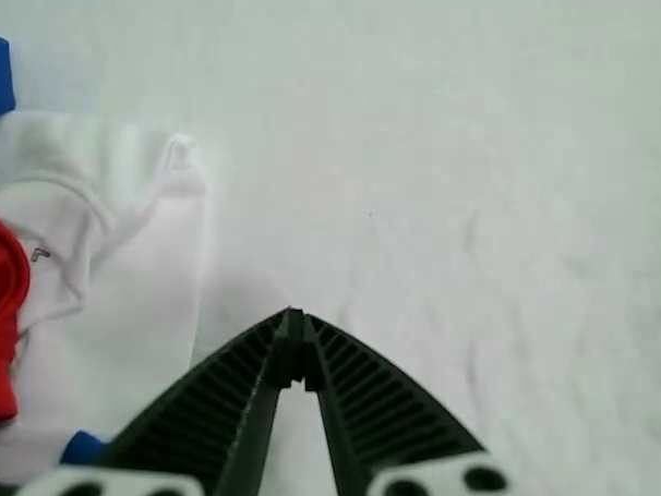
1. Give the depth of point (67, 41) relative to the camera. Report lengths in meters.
0.191
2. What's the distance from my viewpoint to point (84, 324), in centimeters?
14.3
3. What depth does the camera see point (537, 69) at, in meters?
0.177
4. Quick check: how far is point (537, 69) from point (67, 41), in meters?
0.177
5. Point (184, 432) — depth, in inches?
3.3
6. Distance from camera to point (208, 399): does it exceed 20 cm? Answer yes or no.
No
